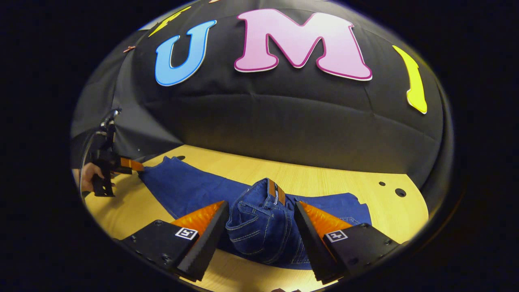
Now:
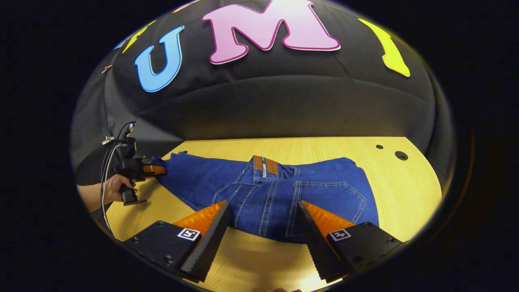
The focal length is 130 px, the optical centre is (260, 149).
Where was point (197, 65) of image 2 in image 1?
[219, 67]
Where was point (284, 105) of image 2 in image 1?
[299, 130]
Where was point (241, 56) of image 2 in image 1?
[268, 68]
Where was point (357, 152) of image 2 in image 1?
[360, 188]
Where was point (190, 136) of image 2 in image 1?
[191, 140]
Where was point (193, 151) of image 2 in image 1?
[190, 159]
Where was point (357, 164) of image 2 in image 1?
[360, 200]
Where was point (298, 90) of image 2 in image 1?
[319, 117]
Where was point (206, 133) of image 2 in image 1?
[208, 142]
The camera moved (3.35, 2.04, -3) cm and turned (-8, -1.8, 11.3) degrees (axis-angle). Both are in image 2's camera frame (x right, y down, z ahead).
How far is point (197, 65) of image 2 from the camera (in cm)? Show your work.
Match in image 1: (219, 67)
Lens distortion: too large to triangulate
Depth by eye ~ 30.2 cm
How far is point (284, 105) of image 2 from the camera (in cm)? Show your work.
Match in image 1: (299, 130)
Lens distortion: too large to triangulate
Depth by eye ~ 38.2 cm
